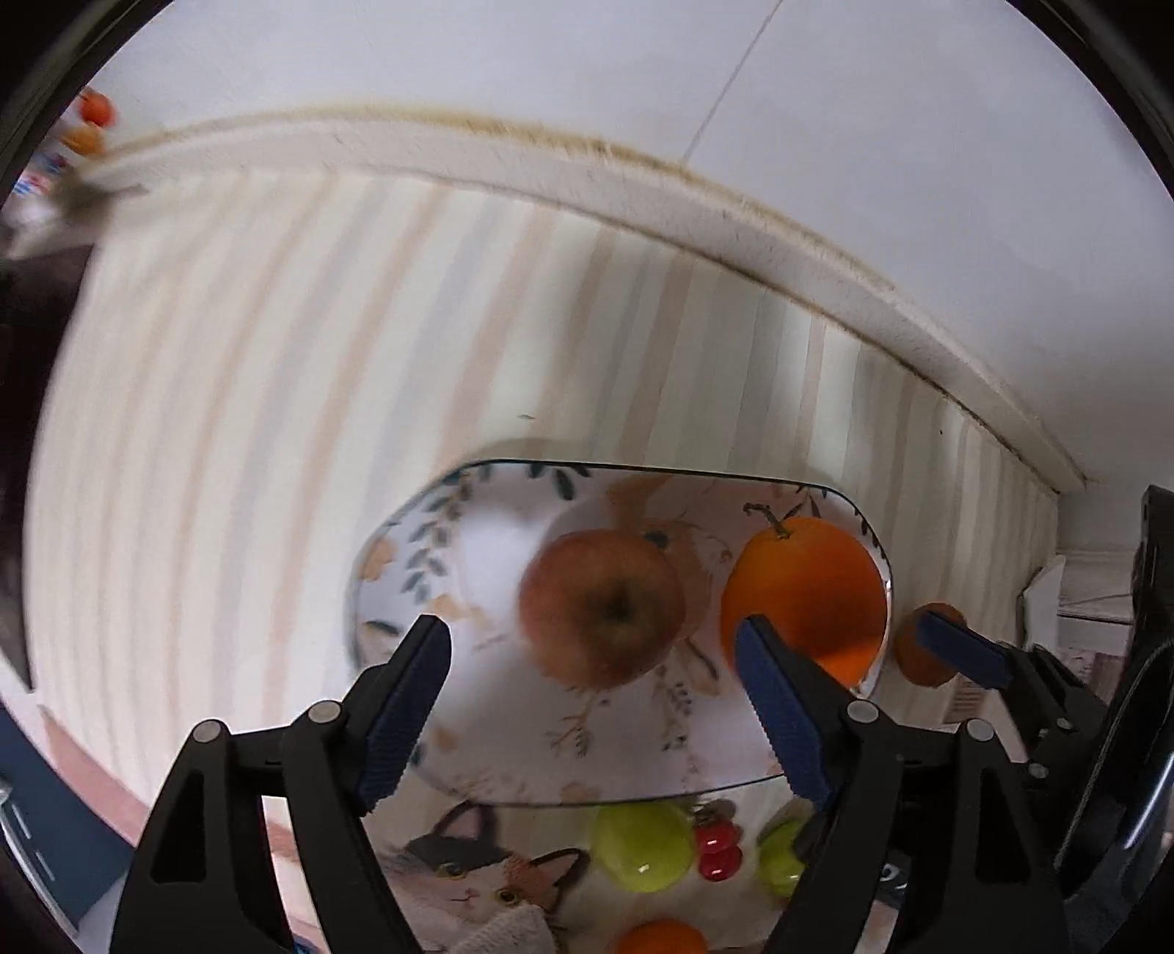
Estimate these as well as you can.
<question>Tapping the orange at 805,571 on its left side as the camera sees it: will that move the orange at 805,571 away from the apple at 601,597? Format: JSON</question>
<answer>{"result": "yes"}</answer>
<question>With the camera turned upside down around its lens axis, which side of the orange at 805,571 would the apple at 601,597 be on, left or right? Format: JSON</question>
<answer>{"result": "right"}</answer>
